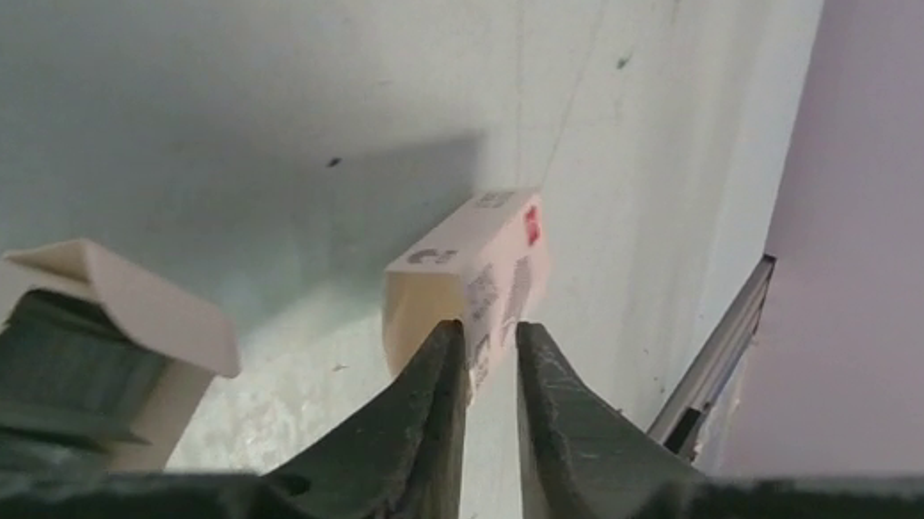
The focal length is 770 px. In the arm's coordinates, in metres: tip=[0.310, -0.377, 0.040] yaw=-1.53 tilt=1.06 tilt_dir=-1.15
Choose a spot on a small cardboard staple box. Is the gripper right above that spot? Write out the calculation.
Small cardboard staple box: pixel (468, 276)
Where the gripper would land: (363, 288)
Offset right in the picture: about 0.002 m
Offset up in the picture: about 0.010 m
Picture right, in the arm's axes = (cos(yaw), sin(yaw)) = (cos(-1.53), sin(-1.53)) = (0.041, -0.999)
Picture up, in the arm's axes = (-sin(yaw), cos(yaw)) = (0.999, 0.041)
Move = offset right * picture right + offset up * picture up = 0.002 * (0.041, -0.999) + 0.010 * (0.999, 0.041) = (0.010, -0.002) m
Goal = tip + move = (0.310, -0.377) + (0.010, -0.002) = (0.320, -0.379) m
Length of the move = sqrt(0.010^2 + (-0.002)^2) = 0.010 m
Lined up (within 0.02 m)? 0.010 < 0.02, so yes
